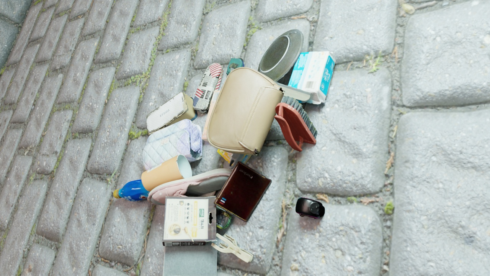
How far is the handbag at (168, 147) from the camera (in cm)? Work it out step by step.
Edges: (142, 151), (202, 140)
Actual size ≈ 18.3 cm
Apparent size = √((202 - 142)² + (151 - 140)²) = 61 px
Focal length ≈ 350 px
Depth = focal length · actual size / apparent size = 350 · 18.3 / 61 = 105.0 cm
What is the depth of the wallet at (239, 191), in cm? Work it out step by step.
Edges: (255, 170), (229, 213)
Actual size ≈ 12.4 cm
Apparent size = √((255 - 229)² + (213 - 170)²) = 50 px
Depth = focal length · actual size / apparent size = 350 · 12.4 / 50 = 86.8 cm
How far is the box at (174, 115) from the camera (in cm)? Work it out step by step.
Edges: (146, 120), (193, 105)
Actual size ≈ 15.8 cm
Apparent size = √((193 - 146)² + (120 - 105)²) = 49 px
Depth = focal length · actual size / apparent size = 350 · 15.8 / 49 = 112.9 cm
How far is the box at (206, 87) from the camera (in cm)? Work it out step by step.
Edges: (218, 63), (197, 111)
Actual size ≈ 16.3 cm
Apparent size = √((218 - 197)² + (111 - 63)²) = 52 px
Depth = focal length · actual size / apparent size = 350 · 16.3 / 52 = 109.7 cm
